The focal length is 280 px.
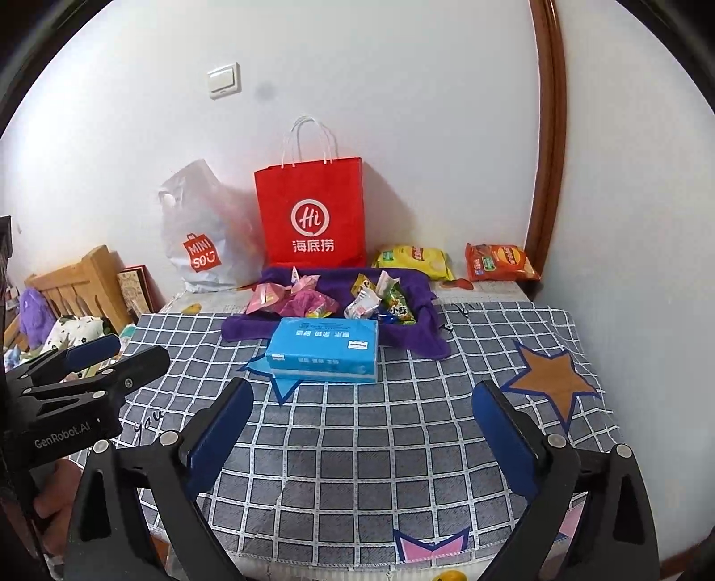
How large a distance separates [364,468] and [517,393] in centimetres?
24.2

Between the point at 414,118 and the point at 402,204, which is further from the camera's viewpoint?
the point at 402,204

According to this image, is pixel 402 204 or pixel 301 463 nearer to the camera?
pixel 301 463

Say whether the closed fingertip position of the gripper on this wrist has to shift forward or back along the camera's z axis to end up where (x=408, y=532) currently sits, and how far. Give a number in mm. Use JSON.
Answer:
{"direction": "forward", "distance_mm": 83}

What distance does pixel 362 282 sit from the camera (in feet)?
1.67

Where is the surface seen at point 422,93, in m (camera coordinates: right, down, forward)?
(0.133, -0.473, 0.476)

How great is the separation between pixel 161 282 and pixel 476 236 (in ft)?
3.42

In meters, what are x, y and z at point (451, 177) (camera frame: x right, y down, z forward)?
(0.215, -0.308, 0.598)

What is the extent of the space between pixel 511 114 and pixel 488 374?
1.970 ft

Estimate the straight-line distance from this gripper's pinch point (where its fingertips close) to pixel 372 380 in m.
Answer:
0.26

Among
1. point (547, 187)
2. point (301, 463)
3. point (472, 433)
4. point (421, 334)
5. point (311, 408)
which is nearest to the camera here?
point (301, 463)

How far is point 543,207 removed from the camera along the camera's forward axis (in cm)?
57.6

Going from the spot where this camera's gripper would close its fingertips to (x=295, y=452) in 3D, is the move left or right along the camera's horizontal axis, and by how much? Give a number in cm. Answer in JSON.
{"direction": "left", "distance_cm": 8.1}

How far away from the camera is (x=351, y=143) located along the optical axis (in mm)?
559

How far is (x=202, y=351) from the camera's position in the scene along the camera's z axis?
43.7 centimetres

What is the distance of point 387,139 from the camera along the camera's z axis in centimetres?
55.1

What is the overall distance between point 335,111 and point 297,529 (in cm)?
73.6

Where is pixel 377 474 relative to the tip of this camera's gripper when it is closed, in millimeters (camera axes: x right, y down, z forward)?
(15, 156, 141)

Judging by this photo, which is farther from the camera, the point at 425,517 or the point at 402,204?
the point at 402,204

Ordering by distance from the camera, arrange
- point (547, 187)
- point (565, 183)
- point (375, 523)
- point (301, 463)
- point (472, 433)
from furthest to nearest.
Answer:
point (547, 187)
point (565, 183)
point (472, 433)
point (301, 463)
point (375, 523)

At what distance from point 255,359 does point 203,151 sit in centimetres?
55.8

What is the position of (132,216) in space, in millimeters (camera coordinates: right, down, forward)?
(-767, -293, 645)

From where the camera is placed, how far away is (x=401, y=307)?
0.47 m

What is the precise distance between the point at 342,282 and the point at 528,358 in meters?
0.42

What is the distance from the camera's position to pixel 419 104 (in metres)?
0.49

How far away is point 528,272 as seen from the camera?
612 millimetres

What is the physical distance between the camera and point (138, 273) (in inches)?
29.03
